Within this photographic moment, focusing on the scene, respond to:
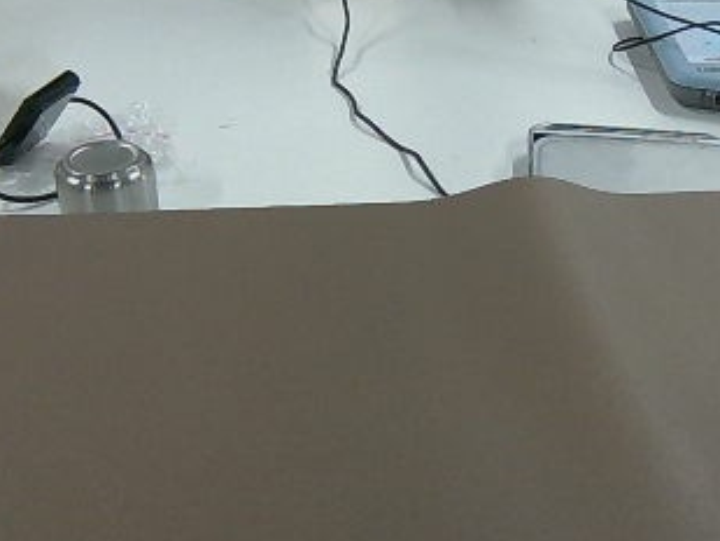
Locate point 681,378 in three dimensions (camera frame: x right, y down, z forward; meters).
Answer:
(0.125, 0.043, 0.414)

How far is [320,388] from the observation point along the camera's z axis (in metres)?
0.415

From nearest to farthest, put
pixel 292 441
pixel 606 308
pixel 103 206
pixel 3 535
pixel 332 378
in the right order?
pixel 3 535
pixel 292 441
pixel 332 378
pixel 606 308
pixel 103 206

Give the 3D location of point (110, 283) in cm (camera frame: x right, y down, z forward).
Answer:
(-10.4, 0.5, 47.5)

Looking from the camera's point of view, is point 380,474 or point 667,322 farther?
point 667,322

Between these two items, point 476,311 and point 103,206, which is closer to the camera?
point 476,311

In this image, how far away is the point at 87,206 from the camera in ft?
2.164

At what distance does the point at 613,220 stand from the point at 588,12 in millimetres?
572

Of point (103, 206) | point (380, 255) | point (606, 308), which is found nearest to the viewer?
point (606, 308)

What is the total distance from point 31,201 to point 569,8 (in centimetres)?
55.2

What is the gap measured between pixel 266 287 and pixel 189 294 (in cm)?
3.1

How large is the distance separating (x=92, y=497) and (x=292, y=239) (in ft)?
0.536

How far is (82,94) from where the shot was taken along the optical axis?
2.858ft

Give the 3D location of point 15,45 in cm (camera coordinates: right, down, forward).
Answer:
(-29.1, -19.2, 95.6)

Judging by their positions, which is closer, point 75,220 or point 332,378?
point 332,378

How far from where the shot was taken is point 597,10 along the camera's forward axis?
1.028m

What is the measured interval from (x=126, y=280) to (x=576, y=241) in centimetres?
19.7

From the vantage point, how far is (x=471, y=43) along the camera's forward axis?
957 mm

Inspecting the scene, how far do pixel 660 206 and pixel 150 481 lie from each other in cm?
27.5

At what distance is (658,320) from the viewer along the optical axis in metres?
0.445

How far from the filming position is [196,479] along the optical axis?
0.379m

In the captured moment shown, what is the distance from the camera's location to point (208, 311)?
1.497 ft

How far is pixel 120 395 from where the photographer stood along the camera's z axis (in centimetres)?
41.6
